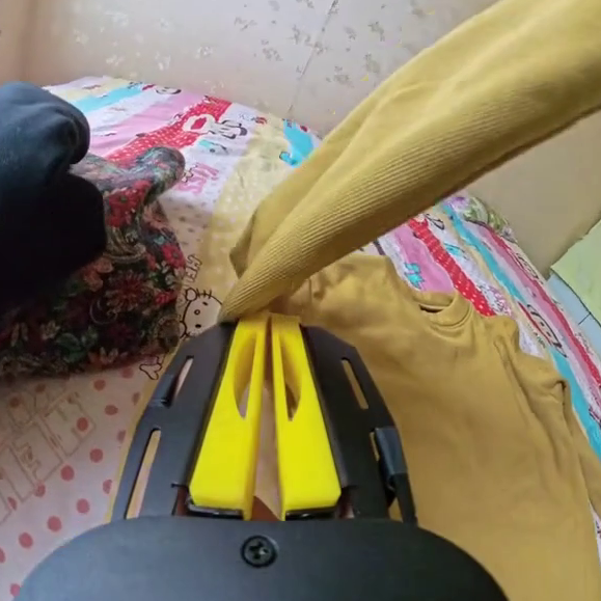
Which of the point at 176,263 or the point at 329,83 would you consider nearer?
the point at 176,263

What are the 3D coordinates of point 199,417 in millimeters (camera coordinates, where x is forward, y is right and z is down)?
(73, -28, 32)

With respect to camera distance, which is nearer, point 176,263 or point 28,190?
point 28,190

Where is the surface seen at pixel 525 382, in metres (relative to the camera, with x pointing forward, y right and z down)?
(0.344, 0.331, 0.111)

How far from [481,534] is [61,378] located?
1.188 feet

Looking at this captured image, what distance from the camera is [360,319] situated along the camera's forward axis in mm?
303

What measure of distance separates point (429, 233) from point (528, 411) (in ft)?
1.793

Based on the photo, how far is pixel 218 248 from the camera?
0.305 metres

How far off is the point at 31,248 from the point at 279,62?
1.297 meters

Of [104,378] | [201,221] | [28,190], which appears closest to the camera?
[28,190]

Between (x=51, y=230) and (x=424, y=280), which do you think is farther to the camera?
(x=424, y=280)

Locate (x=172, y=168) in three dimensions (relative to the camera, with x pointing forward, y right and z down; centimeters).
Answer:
(25.1, -12.1, -13.0)

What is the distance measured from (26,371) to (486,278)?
82.9 cm

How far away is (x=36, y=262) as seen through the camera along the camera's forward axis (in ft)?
0.285

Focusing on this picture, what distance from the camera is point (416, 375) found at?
29.0 cm

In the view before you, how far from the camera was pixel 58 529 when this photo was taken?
8.7 centimetres

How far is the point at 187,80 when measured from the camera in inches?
38.31

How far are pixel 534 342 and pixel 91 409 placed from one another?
743 millimetres

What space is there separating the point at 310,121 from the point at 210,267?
1.145 meters

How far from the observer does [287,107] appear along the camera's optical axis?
109.8 centimetres

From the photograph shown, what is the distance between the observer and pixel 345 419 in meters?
0.078

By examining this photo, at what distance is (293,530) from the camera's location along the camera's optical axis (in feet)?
0.150

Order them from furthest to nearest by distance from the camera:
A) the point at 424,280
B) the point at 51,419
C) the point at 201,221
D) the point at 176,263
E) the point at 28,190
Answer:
the point at 424,280, the point at 201,221, the point at 176,263, the point at 51,419, the point at 28,190
